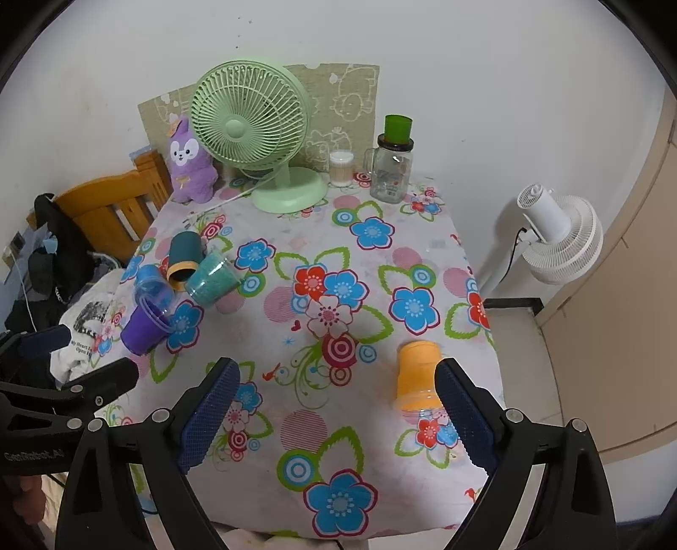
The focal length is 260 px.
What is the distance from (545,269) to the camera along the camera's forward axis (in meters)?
0.533

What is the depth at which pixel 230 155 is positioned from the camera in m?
0.383

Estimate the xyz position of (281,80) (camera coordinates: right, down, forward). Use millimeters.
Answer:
(-78, -297, 276)

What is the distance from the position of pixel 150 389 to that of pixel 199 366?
0.101 metres

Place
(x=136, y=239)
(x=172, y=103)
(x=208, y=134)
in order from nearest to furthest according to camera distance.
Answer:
(x=208, y=134) < (x=172, y=103) < (x=136, y=239)

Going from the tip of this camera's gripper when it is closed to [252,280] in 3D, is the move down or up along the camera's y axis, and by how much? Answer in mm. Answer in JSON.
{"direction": "up", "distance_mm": 52}

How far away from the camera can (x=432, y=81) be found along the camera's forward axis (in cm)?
41.6

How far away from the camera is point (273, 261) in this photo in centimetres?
44.7

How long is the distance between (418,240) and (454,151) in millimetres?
318

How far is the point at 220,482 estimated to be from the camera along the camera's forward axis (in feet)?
0.789

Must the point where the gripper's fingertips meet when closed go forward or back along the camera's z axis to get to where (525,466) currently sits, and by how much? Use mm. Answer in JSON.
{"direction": "back", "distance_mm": 85}

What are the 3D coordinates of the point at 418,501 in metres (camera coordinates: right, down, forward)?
(0.100, 0.259, 0.229)

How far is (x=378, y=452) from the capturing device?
0.271 m

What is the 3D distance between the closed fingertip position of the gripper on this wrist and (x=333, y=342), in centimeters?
23.4

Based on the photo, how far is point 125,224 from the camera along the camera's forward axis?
2.284 ft

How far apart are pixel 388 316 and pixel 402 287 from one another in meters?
0.059

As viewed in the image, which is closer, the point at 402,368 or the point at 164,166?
the point at 402,368

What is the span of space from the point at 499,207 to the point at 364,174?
18.06 inches

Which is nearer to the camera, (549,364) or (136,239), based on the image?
(136,239)

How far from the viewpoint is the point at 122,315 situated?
0.379 meters

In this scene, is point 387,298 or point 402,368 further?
point 387,298

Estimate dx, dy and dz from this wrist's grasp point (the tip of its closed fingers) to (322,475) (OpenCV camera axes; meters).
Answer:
(-0.017, 0.187, 0.126)

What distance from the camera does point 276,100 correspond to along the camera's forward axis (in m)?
0.296

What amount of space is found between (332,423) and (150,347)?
0.318 m

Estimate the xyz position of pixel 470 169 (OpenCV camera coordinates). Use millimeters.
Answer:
(371, -333, 597)

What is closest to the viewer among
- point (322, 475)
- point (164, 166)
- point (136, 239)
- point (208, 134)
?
point (322, 475)

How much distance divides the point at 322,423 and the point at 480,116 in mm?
724
